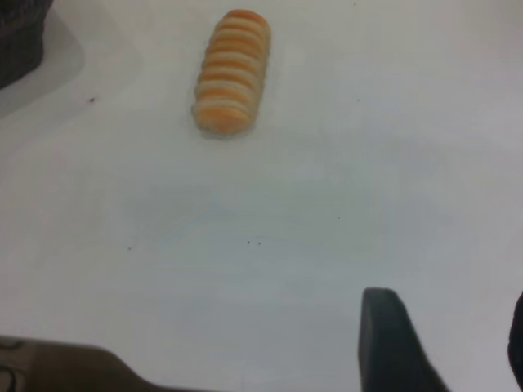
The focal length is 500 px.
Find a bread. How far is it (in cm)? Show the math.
Location: (230, 71)
Edges: (202, 65), (265, 80)
Size in pixels = √((265 − 202)² + (80 − 65)²) = 65 px
Physical size ≈ 6.4 cm
Distance from the camera = focal length × physical size ÷ size in pixels = 500 × 6.4 ÷ 65 = 49.2 cm
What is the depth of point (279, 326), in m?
0.410
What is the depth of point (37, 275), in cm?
42.8
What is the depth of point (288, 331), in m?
0.408
